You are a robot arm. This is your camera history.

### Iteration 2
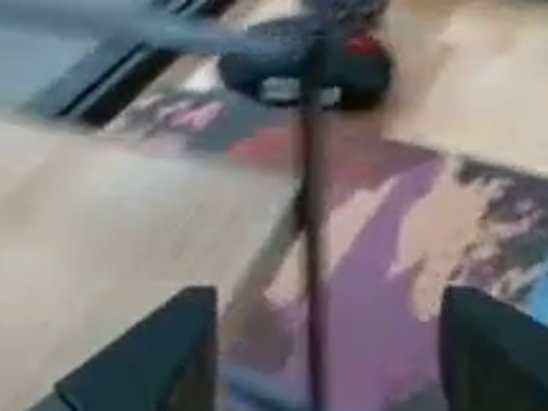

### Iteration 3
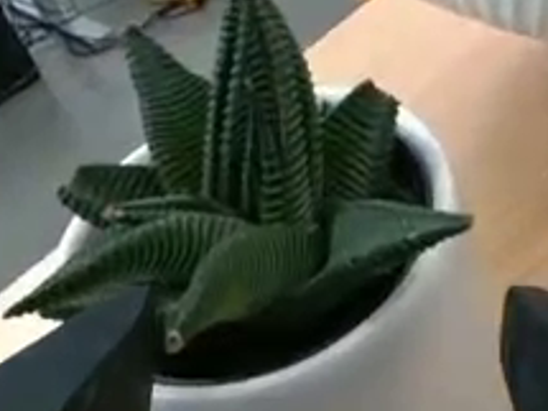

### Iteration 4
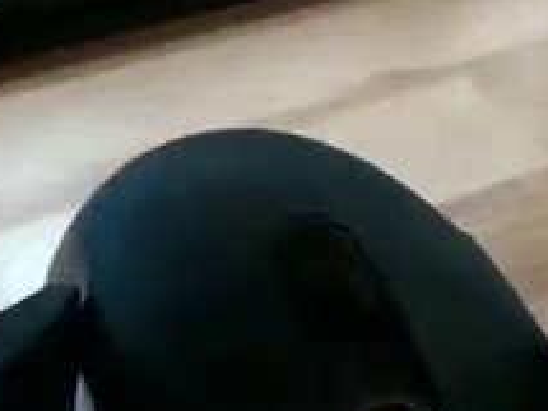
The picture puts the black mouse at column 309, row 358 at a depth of 9 cm.
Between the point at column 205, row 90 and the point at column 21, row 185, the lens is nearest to the point at column 21, row 185.
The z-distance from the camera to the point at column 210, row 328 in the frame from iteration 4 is 10 cm.
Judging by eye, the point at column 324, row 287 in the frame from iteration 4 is 10 cm from the camera.
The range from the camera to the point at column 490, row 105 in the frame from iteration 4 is 20 cm.
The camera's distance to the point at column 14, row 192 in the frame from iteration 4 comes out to 18 cm.
